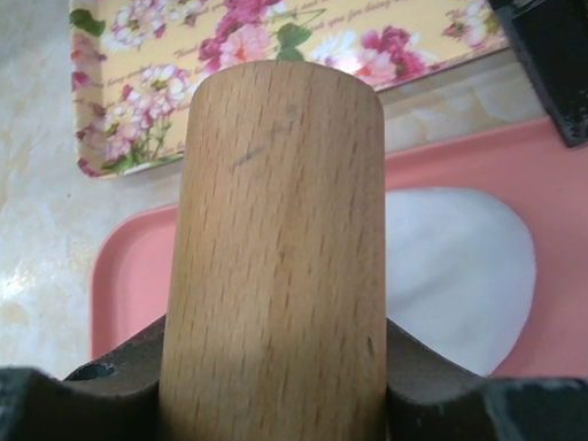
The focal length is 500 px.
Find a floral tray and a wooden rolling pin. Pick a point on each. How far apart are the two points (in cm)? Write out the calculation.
Floral tray: pixel (355, 0), depth ≈ 25.6 cm
Wooden rolling pin: pixel (270, 393), depth ≈ 6.6 cm
Gap across the image ≈ 13.6 cm
Depth gap = 25.6 − 6.6 = 19.0 cm
Straight-line distance = √(gap across the image² + depth gap²) = √(13.6² + 19.0²) = 23.4 cm
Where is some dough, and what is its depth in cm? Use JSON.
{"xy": [459, 241], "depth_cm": 19.2}
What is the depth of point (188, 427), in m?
0.067
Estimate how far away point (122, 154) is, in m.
0.285
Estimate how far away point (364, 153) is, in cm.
8.3
